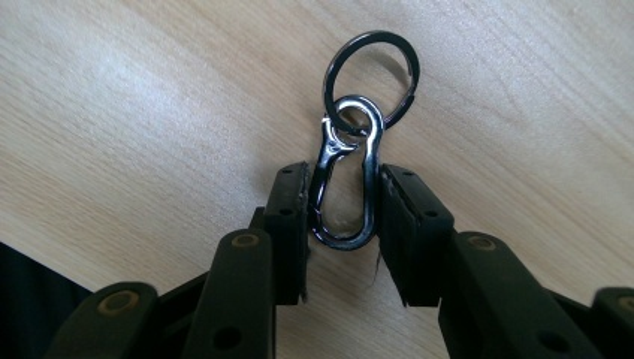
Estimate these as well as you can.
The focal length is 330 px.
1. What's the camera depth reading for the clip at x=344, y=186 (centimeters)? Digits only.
9.6
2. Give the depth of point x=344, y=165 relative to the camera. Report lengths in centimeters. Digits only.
9.4
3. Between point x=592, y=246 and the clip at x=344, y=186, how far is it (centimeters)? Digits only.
9.2
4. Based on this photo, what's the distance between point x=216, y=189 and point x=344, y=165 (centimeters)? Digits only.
4.4
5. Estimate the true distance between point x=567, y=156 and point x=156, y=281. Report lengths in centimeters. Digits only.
14.6
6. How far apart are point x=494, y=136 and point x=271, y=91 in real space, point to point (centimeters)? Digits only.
7.2
